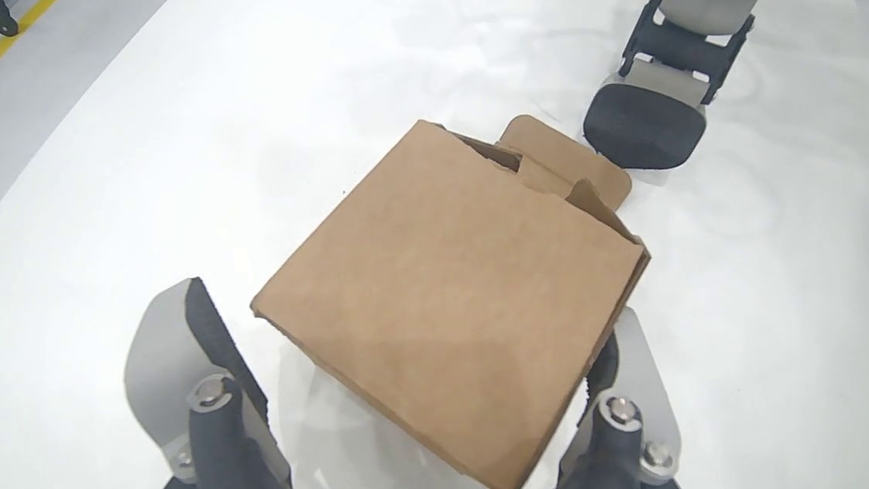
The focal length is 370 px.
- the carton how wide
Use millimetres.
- Somewhere near 82 mm.
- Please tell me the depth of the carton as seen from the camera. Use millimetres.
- Roughly 98 mm from the viewpoint.
